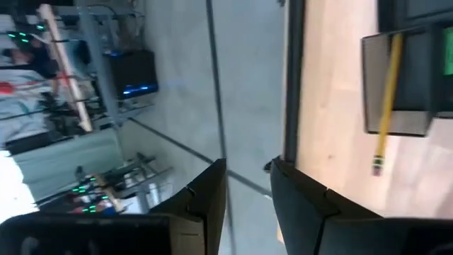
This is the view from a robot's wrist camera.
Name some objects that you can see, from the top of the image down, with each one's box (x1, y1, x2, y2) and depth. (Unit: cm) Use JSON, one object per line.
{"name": "metal frame rack", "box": [38, 0, 147, 130], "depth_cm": 214.2}
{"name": "black tray", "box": [362, 26, 443, 137], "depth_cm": 27.9}
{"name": "yellow pencil", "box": [373, 33, 403, 176], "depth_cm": 24.1}
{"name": "red object", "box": [0, 81, 15, 94], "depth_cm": 250.4}

